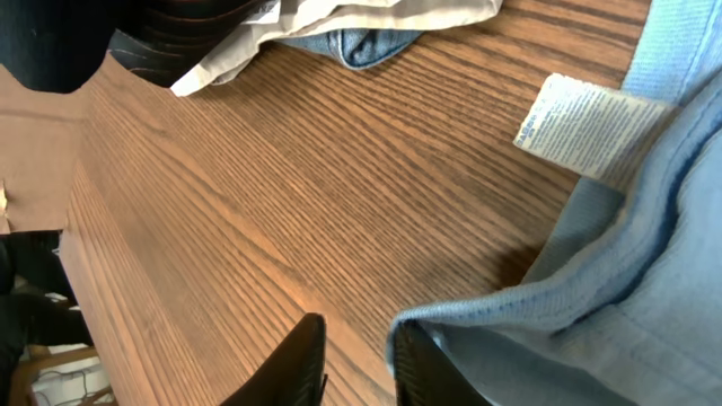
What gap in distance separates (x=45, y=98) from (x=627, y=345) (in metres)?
0.526

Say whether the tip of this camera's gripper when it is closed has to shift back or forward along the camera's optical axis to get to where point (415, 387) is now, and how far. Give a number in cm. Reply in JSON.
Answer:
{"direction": "back", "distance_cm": 2.6}

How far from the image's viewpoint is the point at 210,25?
0.448 ft

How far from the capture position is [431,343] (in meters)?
0.076

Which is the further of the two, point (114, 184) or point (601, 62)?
point (114, 184)

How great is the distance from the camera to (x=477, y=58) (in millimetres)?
138

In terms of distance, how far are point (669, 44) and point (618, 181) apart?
1.59 inches

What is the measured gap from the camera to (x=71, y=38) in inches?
4.05

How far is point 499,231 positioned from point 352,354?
9.2 cm

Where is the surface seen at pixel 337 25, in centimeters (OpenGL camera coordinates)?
(-0.9, 6.5, -13.3)

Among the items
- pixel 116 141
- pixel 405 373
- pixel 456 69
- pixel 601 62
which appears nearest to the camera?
pixel 405 373

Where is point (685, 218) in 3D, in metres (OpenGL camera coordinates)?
(0.085, -0.004, -0.095)

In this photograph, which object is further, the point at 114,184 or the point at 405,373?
the point at 114,184

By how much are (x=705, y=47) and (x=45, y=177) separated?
56.6 cm

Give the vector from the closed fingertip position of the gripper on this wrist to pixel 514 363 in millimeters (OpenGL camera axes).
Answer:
(51, -19, -25)

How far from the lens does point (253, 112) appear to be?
0.732ft

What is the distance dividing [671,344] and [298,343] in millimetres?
99

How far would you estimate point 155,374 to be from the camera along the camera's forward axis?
300 mm

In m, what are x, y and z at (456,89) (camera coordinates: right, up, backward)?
(0.037, 0.045, -0.144)

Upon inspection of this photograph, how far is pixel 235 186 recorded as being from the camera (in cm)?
23.4

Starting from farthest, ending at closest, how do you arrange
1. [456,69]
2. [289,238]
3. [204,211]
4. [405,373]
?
[204,211], [289,238], [456,69], [405,373]

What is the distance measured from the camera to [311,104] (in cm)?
19.2

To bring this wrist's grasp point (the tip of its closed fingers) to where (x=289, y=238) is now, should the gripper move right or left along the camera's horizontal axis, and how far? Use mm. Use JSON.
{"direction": "left", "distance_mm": 39}

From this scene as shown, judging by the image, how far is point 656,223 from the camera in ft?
0.325

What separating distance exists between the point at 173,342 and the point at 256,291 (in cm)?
11.8

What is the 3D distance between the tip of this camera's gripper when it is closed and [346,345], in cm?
8.8
